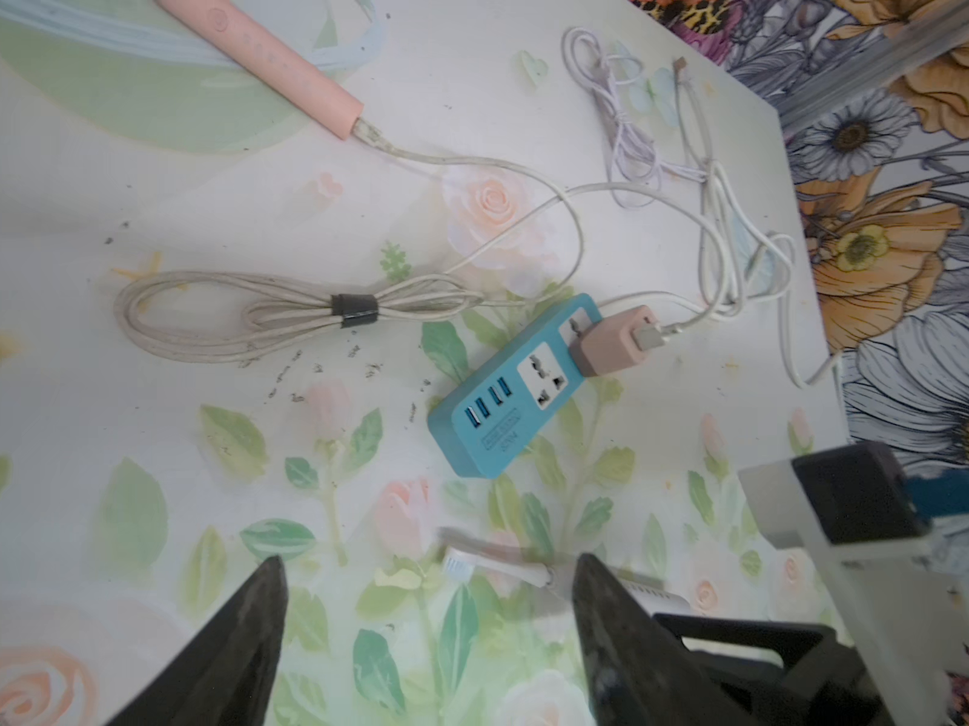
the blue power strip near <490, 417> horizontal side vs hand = right
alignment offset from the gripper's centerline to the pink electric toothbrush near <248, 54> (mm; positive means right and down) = [-112, -127]
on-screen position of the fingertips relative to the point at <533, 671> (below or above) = above
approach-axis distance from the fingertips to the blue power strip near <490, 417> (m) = 0.150
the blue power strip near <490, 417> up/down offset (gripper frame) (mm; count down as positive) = 62
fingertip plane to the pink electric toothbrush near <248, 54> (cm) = 23.1
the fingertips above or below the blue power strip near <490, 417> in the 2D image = below
